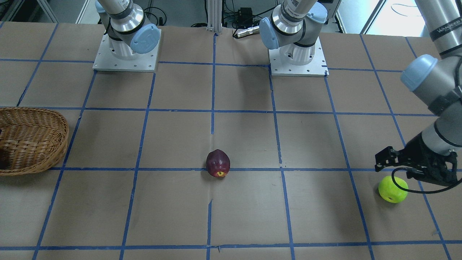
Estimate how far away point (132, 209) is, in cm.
77.3
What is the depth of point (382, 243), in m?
0.763
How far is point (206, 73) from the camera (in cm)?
106.0
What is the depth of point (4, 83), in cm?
98.9
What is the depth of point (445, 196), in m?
0.838
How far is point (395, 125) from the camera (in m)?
0.982
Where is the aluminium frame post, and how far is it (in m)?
(214, 7), 1.090 m
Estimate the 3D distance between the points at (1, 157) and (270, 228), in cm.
89.1
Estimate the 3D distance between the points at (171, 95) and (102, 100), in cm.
26.5
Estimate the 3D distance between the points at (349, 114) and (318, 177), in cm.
30.8
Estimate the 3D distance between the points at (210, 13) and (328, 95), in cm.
62.0
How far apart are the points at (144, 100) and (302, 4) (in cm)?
65.1
